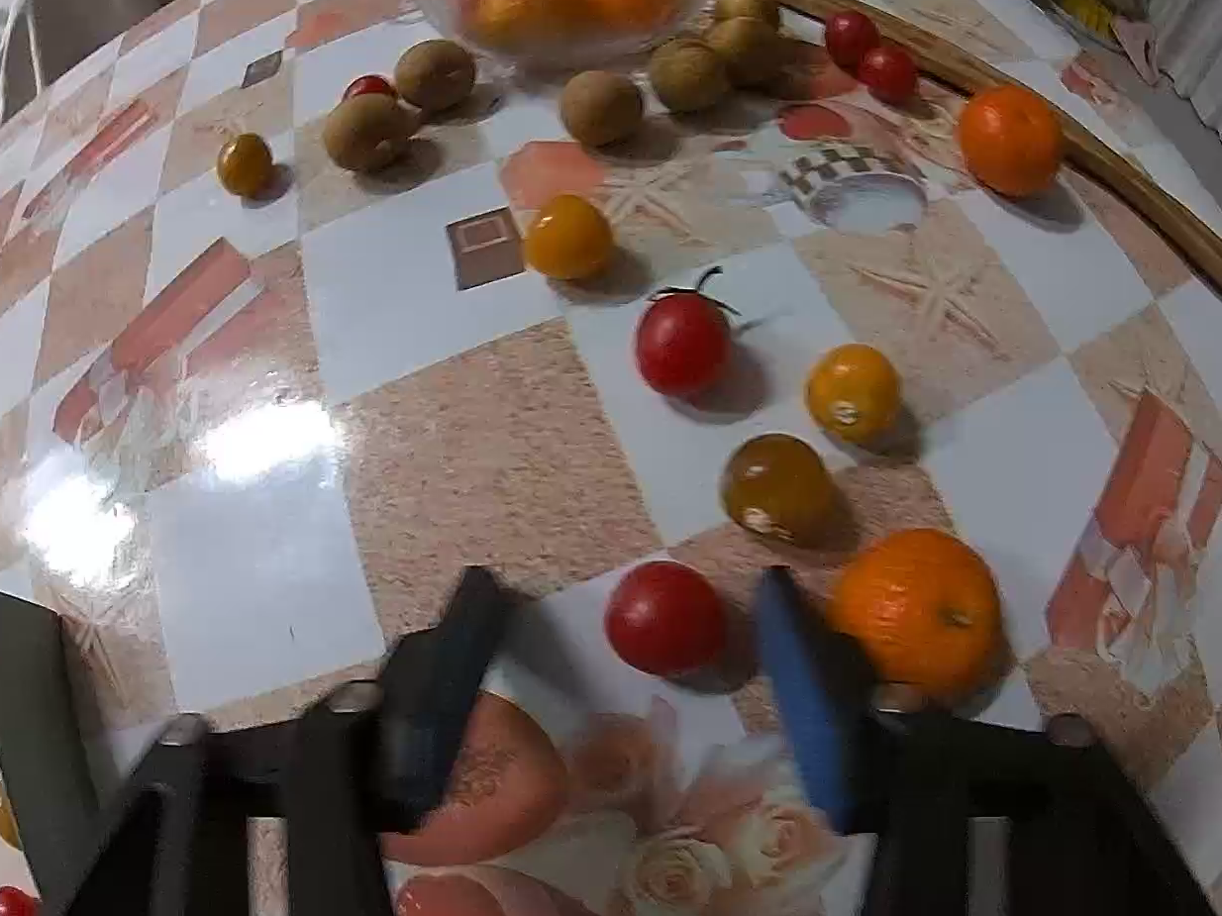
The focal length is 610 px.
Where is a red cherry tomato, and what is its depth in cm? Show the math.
Location: (666, 614)
Edge pixels: (605, 618), (725, 618)
Apparent size = 725 - 605 = 120 px
Real size ≈ 2.2 cm
Distance from the camera = focal length * real size / apparent size = 610 * 2.2 / 120 = 11.2 cm
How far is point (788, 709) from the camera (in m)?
0.088
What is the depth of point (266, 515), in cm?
13.2
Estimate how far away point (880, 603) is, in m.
0.100
